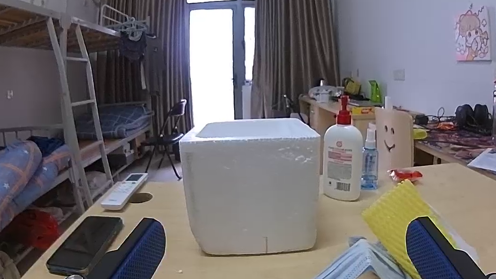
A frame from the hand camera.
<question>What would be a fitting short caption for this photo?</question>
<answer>White foam box on a dorm room table</answer>
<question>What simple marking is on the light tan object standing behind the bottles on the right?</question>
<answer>a smiley face</answer>
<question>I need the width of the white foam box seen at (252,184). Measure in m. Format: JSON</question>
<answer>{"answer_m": 0.169}</answer>
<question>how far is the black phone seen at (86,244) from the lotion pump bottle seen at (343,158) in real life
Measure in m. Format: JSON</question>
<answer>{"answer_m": 0.457}</answer>
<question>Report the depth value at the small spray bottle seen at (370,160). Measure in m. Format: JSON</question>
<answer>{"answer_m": 0.587}</answer>
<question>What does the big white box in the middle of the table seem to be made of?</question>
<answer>styrofoam</answer>
